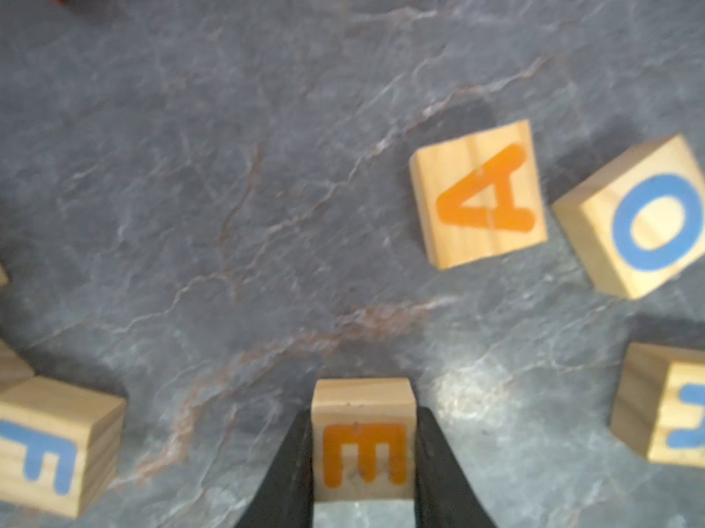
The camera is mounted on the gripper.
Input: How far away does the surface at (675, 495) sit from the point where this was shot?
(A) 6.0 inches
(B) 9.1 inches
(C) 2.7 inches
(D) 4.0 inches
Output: D
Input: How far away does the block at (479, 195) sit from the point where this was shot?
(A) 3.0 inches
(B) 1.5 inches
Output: A
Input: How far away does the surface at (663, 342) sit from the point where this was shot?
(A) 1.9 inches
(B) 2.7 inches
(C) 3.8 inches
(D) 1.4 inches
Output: C
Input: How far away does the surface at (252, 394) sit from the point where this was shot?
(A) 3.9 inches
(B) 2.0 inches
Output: A
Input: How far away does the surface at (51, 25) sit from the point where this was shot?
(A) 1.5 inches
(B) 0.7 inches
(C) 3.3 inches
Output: C
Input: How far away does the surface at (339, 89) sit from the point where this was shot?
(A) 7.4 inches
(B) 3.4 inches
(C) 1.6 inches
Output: B
